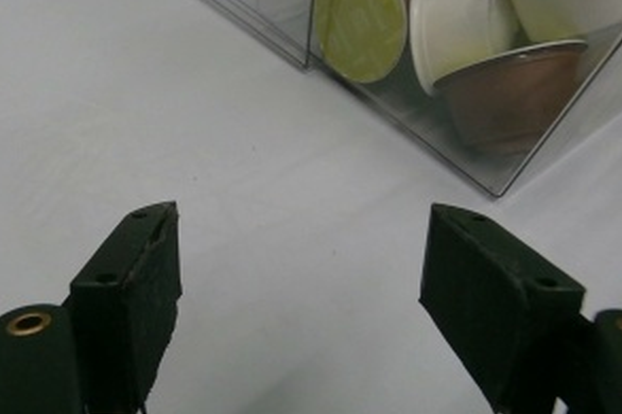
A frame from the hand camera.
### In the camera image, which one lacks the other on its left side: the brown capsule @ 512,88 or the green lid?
the green lid

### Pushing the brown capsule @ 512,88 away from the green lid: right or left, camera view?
right

